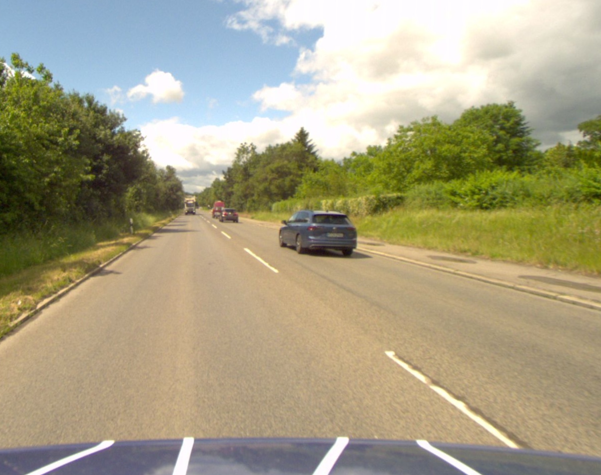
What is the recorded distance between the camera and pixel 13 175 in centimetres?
1338

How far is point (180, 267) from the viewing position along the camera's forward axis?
12.2m

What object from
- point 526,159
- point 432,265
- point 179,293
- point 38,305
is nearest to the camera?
point 38,305

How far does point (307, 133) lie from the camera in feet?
267

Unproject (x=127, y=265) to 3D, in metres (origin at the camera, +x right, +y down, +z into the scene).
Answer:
(-5.07, 0.85, 12.56)

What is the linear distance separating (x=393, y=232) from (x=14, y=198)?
736 inches

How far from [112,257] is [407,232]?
15.7m

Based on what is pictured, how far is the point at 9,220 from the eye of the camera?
1355cm

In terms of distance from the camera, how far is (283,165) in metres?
67.3

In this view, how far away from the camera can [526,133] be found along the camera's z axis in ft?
222

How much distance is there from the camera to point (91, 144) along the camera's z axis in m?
22.9

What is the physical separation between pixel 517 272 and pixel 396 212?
712 inches

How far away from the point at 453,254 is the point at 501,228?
15.0ft

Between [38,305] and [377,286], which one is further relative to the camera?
[377,286]

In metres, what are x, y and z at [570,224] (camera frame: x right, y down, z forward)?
(8.44, -0.51, 17.68)

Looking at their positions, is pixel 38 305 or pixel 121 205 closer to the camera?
pixel 38 305

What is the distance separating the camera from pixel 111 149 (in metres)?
27.8

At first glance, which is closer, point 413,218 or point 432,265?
point 432,265

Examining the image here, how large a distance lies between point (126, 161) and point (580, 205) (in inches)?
934

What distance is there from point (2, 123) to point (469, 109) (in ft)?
210

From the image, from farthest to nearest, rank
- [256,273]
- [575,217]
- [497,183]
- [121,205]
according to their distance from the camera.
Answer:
[121,205] → [497,183] → [575,217] → [256,273]

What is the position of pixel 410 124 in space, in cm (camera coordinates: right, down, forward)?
(826, -925, 3984)

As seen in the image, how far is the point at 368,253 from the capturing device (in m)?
13.5
